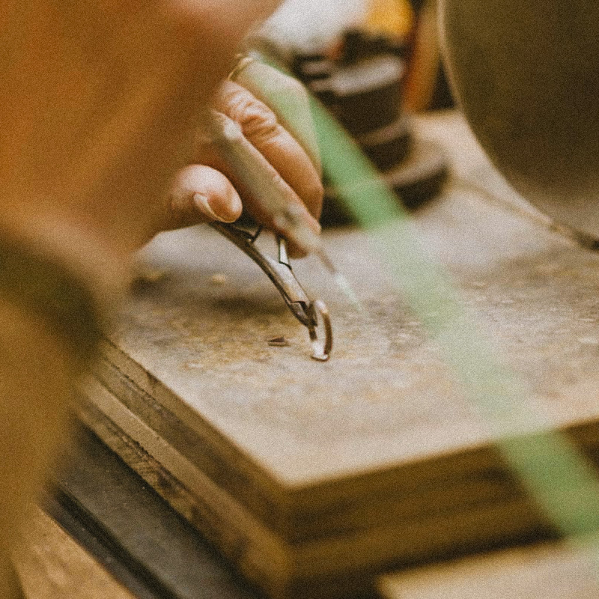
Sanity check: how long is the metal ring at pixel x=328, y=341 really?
0.8 inches
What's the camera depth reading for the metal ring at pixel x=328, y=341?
15.6 inches
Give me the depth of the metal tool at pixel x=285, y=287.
16.3 inches
